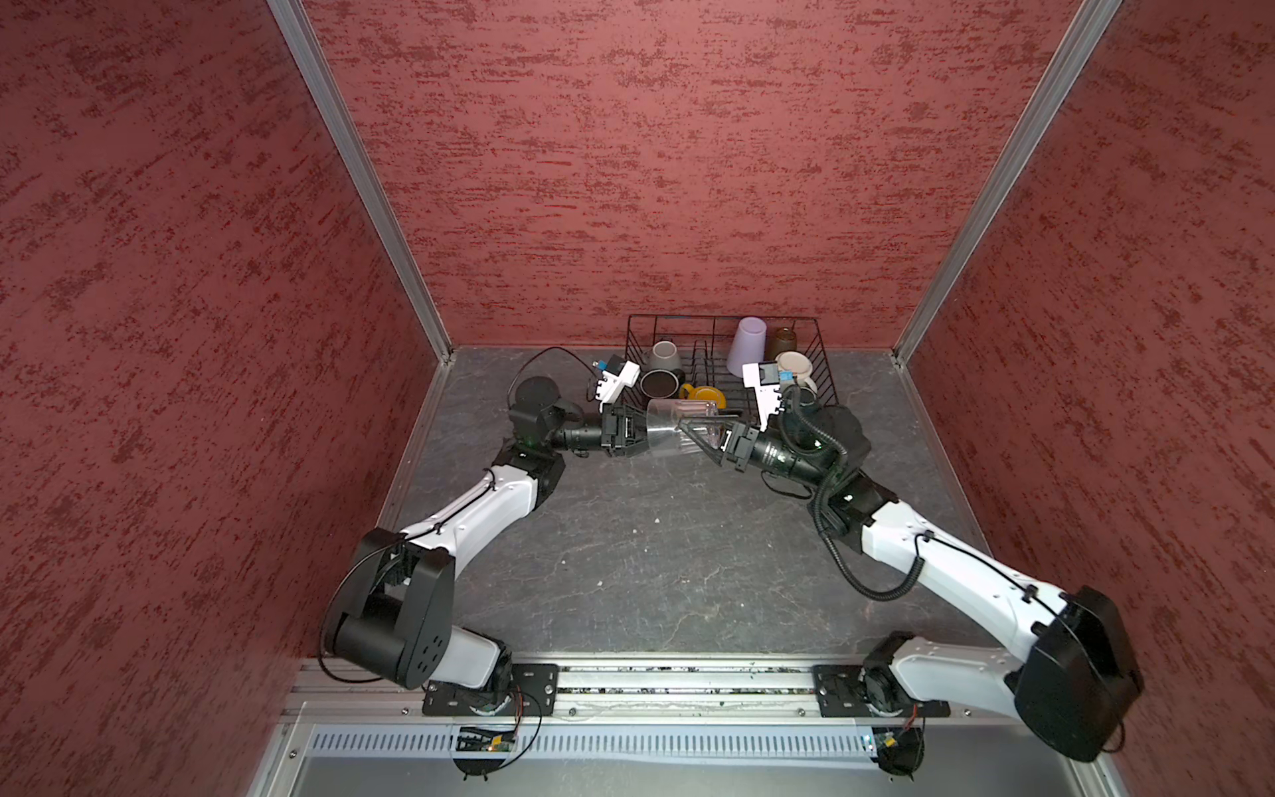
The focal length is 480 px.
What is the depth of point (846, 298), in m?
1.16
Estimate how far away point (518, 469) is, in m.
0.63
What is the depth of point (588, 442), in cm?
68.2
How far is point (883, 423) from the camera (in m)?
1.10
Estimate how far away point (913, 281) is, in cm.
112.0
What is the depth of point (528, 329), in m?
1.24
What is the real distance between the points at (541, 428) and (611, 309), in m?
0.61
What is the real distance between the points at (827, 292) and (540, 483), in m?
0.84
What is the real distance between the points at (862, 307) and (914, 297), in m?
0.12
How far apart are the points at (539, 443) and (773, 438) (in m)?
0.31
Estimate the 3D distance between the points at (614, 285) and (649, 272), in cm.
9.2
